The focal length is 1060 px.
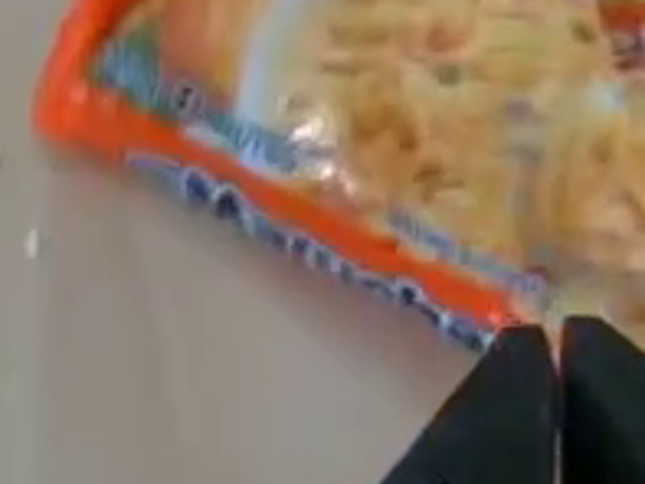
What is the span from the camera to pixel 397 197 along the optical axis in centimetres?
12.9

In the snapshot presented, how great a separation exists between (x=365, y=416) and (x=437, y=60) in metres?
0.05

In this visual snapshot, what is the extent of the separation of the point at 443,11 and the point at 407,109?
1.4 cm

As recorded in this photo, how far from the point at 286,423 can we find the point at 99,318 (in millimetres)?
30

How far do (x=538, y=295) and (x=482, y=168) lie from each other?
16 millimetres

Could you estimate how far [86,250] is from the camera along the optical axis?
158mm

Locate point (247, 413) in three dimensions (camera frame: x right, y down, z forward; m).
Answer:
(-0.010, 0.023, 0.149)

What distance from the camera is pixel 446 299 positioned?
5.01 inches

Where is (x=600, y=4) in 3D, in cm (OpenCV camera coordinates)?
(3.5, -3.0, 13.1)

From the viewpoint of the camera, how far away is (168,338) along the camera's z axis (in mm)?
153

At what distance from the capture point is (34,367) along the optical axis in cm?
15.2

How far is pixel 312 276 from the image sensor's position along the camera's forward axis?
0.16 metres

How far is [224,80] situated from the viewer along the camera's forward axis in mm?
140

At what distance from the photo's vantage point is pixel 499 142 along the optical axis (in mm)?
125

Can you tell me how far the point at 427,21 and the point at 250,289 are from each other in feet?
0.16

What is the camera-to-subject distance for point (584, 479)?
87mm

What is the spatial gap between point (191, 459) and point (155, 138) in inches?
1.70

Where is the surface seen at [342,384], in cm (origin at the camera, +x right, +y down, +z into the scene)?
(0.3, 2.0, 15.1)
